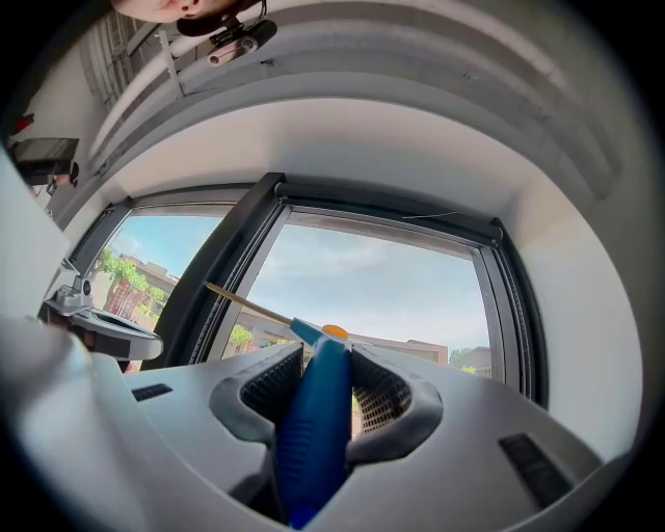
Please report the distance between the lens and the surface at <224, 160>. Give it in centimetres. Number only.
49.0

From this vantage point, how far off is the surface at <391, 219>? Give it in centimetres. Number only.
45.1

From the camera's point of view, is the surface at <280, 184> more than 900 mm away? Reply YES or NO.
NO

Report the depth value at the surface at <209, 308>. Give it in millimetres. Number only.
280

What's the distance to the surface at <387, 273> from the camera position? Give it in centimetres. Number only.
51.8

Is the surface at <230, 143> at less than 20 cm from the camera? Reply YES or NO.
NO

